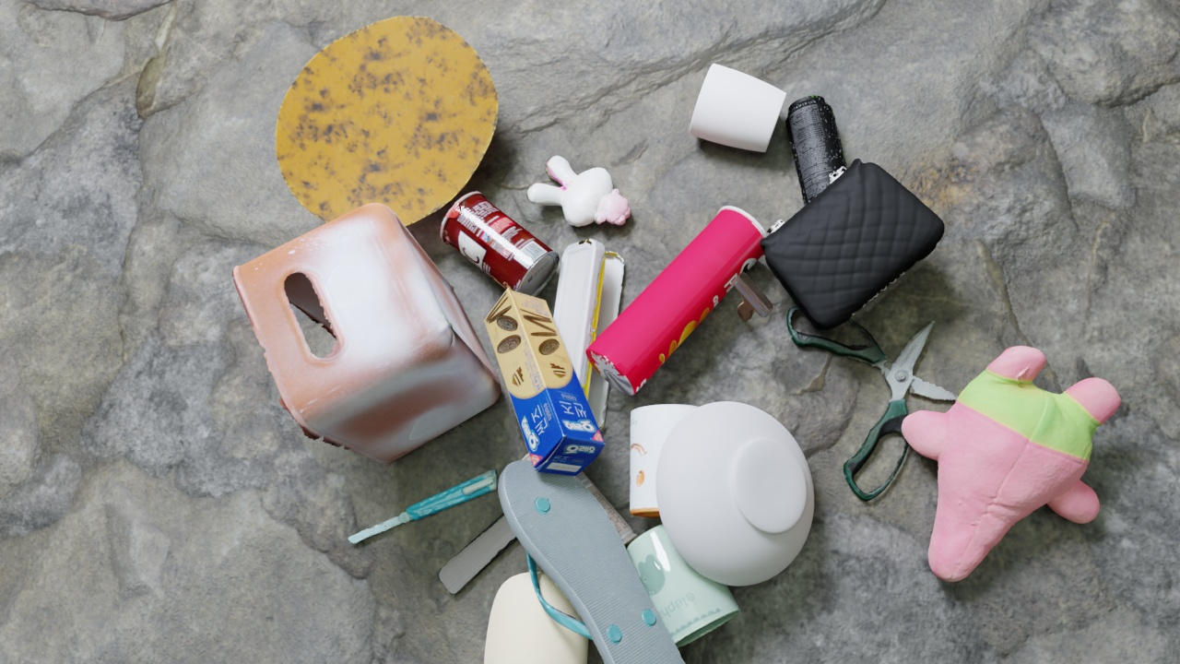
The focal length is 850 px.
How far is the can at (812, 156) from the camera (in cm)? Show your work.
Edges: (804, 96), (826, 188)
True size across the line of sight ≈ 10.3 cm
Size in the image = √((826 − 804)² + (188 − 96)²) = 95 px
Distance from the camera = focal length × true size ÷ size in the image = 850 × 10.3 ÷ 95 = 92.2 cm
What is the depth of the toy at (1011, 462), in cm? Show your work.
Edges: (1107, 381), (939, 577)
True size across the line of sight ≈ 24.7 cm
Size in the image = √((1107 − 939)² + (577 − 381)²) = 258 px
Distance from the camera = focal length × true size ÷ size in the image = 850 × 24.7 ÷ 258 = 81.4 cm
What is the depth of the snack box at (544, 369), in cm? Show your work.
Edges: (502, 294), (578, 474)
True size across the line of sight ≈ 20.0 cm
Size in the image = √((578 − 502)² + (474 − 294)²) = 195 px
Distance from the camera = focal length × true size ÷ size in the image = 850 × 20.0 ÷ 195 = 87.2 cm
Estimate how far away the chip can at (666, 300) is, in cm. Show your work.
Edges: (753, 217), (605, 377)
True size across the line of sight ≈ 22.9 cm
Size in the image = √((753 − 605)² + (377 − 217)²) = 218 px
Distance from the camera = focal length × true size ÷ size in the image = 850 × 22.9 ÷ 218 = 89.3 cm
